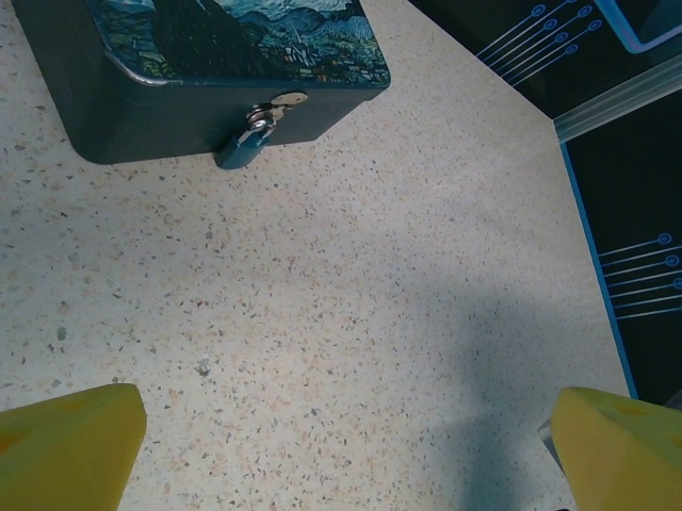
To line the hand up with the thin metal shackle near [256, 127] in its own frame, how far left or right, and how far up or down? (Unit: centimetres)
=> Left 5.0 cm and up 3.3 cm.
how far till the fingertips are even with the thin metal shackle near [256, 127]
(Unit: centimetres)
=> About 16.1 cm.
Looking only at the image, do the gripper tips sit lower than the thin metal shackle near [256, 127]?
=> Yes.
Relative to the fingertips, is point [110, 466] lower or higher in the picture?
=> Lower.
